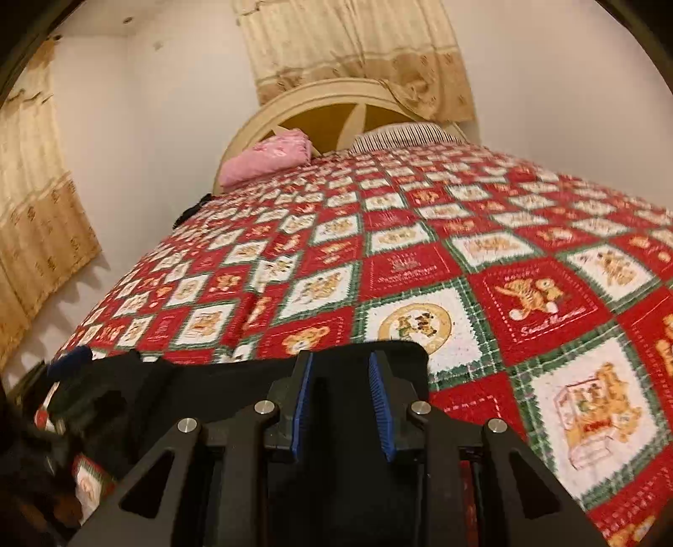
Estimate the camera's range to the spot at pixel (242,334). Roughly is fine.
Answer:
0.27 m
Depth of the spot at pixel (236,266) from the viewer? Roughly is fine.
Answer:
0.43 m
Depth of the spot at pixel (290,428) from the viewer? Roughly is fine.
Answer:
0.07 m
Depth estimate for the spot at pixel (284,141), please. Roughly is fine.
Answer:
1.37 m
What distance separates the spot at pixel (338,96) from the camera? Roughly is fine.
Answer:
1.38 m
